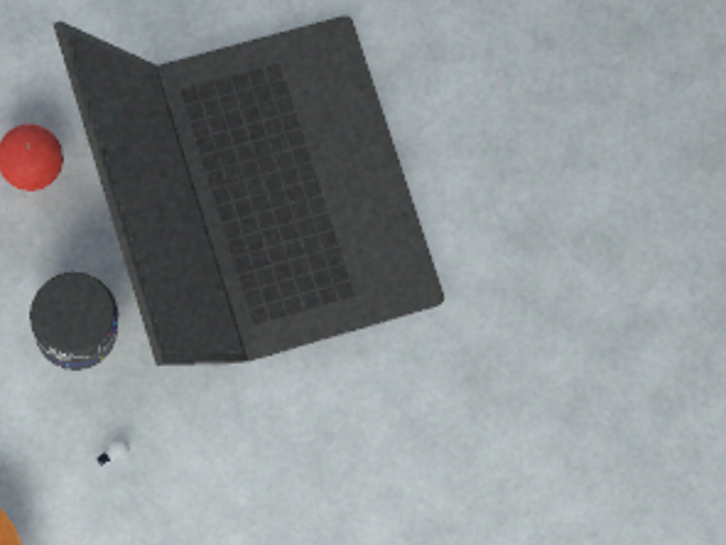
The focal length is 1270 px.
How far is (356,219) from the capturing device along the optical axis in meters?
1.353

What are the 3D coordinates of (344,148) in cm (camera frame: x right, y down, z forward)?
(-2.1, -13.1, 136.7)

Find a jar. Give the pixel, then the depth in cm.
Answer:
(74,320), 118.0 cm

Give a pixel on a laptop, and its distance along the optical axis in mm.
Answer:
[253,192], 1336 mm

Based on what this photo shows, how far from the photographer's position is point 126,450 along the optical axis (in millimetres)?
1247

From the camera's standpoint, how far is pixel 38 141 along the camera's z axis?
1.252 m

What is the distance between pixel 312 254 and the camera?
133.5 centimetres

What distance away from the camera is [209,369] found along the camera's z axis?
1.299 m

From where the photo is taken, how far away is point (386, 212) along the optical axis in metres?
1.361

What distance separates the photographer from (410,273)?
1.352 m

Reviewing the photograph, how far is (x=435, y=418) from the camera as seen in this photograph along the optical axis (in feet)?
4.384
